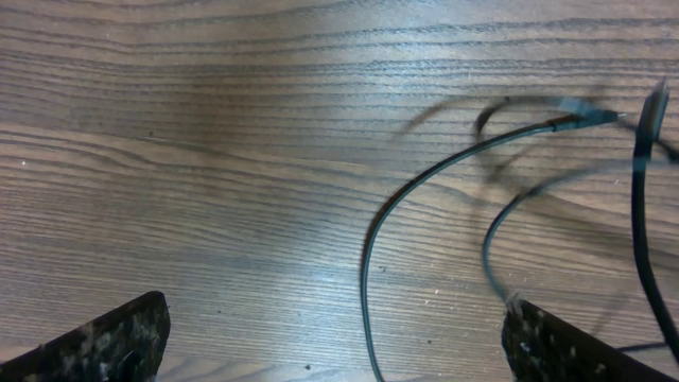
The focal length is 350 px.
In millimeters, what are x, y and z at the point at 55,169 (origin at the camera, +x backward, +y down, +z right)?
(-202, -13, -169)

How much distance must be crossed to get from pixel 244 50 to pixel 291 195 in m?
0.087

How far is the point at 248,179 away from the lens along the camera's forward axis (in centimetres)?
21.1

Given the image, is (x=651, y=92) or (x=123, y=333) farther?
(x=651, y=92)

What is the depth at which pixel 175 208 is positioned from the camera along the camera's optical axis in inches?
8.44

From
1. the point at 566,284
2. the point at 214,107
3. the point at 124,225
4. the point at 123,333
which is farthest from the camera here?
the point at 566,284

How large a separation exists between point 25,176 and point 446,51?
0.256 metres

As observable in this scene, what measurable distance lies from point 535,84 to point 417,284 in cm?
14.8

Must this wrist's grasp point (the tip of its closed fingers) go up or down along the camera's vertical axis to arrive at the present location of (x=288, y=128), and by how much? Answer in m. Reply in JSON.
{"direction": "up", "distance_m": 0.070}

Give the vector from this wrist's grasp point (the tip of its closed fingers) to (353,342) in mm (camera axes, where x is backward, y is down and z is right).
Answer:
(-162, 79, 11)

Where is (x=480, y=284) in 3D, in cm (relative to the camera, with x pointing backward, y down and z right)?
(-24.7, 6.7, 10.0)

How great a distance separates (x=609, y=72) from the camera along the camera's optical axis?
200 millimetres

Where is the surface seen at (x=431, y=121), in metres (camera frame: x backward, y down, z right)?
(-0.204, -0.042, 0.054)

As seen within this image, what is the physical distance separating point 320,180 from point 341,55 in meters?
0.073

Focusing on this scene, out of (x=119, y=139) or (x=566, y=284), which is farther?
(x=566, y=284)

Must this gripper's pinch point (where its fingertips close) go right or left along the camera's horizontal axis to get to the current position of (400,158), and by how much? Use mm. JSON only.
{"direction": "right", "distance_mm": 38}

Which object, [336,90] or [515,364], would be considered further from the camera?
[336,90]

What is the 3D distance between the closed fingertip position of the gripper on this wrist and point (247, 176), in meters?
0.134

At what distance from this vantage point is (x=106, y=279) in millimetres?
229

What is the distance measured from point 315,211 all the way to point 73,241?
0.512 feet

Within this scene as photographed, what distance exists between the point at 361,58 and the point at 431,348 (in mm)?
216

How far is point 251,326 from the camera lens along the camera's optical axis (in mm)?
248

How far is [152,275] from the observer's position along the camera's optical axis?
23.0 centimetres

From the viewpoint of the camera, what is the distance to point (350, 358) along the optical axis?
263 millimetres

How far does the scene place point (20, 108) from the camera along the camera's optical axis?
0.190 meters

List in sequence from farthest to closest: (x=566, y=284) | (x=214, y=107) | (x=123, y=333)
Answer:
(x=566, y=284)
(x=214, y=107)
(x=123, y=333)

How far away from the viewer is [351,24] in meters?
0.184
